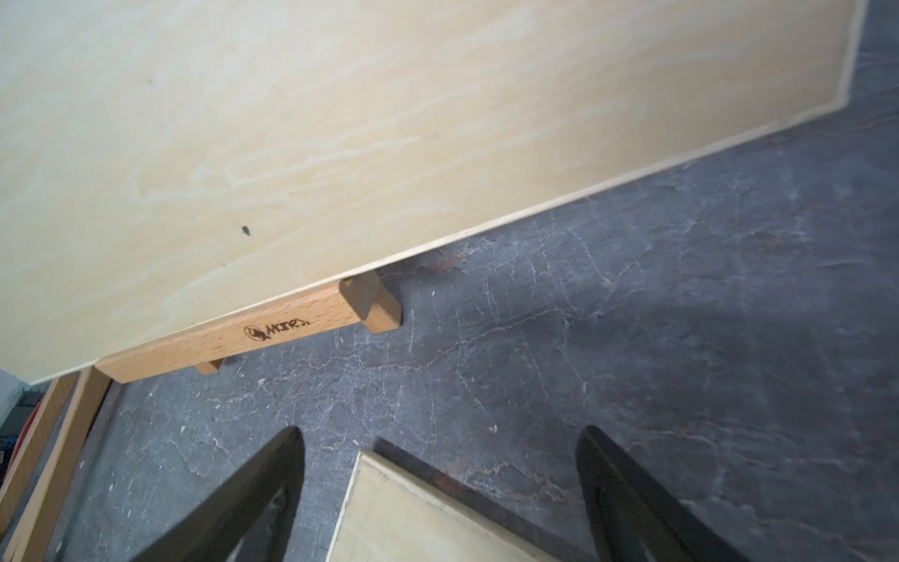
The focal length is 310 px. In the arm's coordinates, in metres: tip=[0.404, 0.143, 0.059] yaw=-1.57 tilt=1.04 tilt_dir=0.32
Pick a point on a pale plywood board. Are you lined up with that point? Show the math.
Pale plywood board: pixel (366, 129)
Going straight down, the gripper lands at: (506, 454)
Gap right in the image ≈ -0.006 m
Gap up in the image ≈ 0.087 m
Image right, in the arm's axes = (cos(yaw), sin(yaw)) = (cos(-1.57), sin(-1.57)) = (0.001, -1.000)
Image up, in the arm's axes = (-sin(yaw), cos(yaw)) = (1.000, 0.001)
Move = gap right × image right + gap up × image up = -0.006 × (0.001, -1.000) + 0.087 × (1.000, 0.001) = (0.087, 0.006) m
New position = tip + move = (0.404, 0.143) + (0.087, 0.006) = (0.491, 0.149) m
Distance to move = √(0.087² + 0.006²) = 0.087 m
Lined up (within 0.02 m)? 0.087 ≥ 0.02, so no
